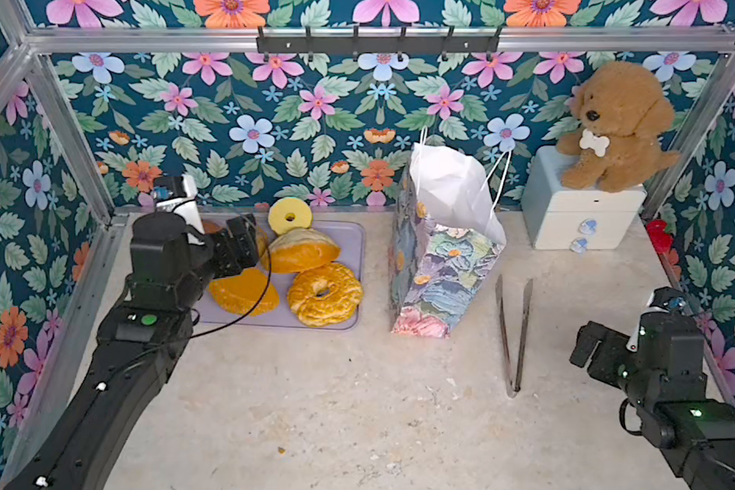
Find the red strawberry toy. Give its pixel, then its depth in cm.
(657, 234), 119.9 cm
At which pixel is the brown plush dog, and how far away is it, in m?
(623, 129), 0.931 m
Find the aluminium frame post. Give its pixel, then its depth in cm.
(701, 153), 109.1 cm
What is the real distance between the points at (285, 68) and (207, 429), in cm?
63.6
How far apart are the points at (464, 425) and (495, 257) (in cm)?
28.4
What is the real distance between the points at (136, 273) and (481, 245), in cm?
49.2
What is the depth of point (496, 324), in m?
1.04
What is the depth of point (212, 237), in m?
0.71
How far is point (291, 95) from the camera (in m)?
1.06
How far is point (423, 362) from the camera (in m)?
1.00
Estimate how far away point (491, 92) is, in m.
1.06
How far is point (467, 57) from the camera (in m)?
1.00
